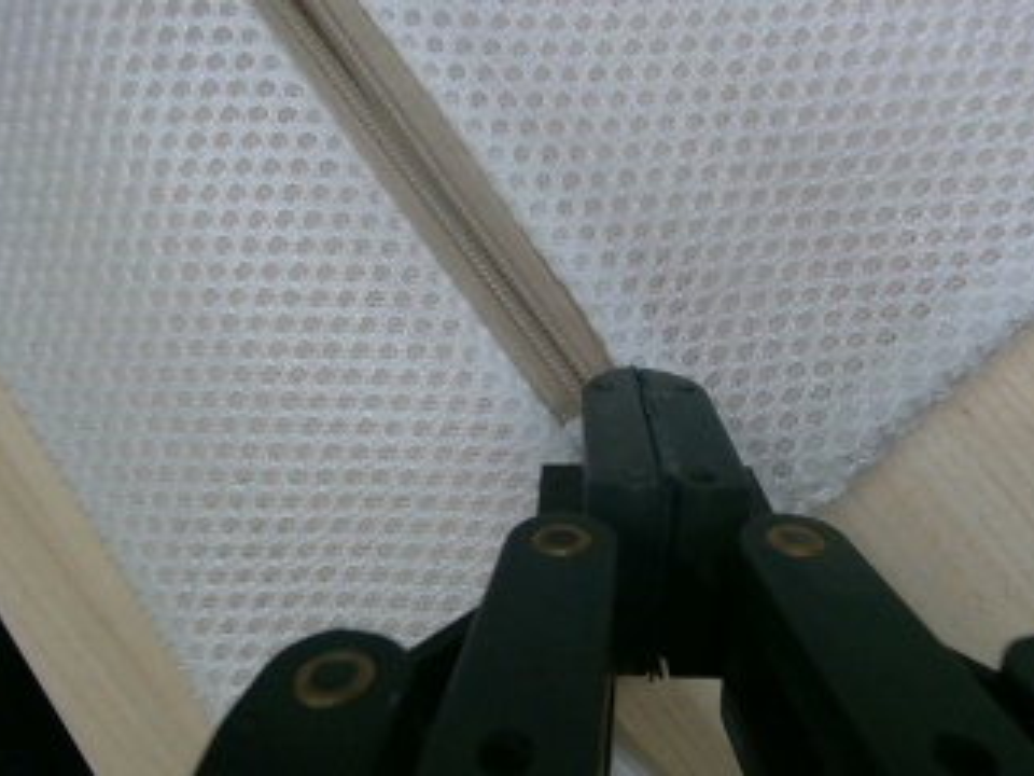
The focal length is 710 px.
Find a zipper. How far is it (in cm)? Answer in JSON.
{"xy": [389, 118], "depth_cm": 12.2}
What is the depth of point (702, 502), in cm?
7.4
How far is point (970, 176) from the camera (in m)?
0.112
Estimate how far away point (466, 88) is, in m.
0.120
